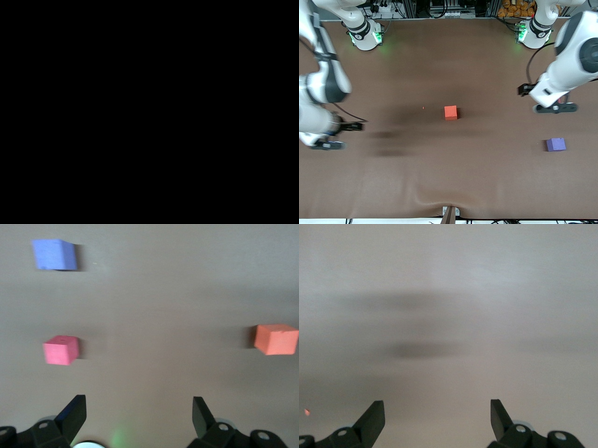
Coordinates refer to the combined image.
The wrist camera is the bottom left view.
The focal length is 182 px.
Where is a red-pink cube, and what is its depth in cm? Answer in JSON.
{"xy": [60, 350], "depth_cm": 45.9}
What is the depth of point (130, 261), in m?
0.43
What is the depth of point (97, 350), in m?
0.52
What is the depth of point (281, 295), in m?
0.44
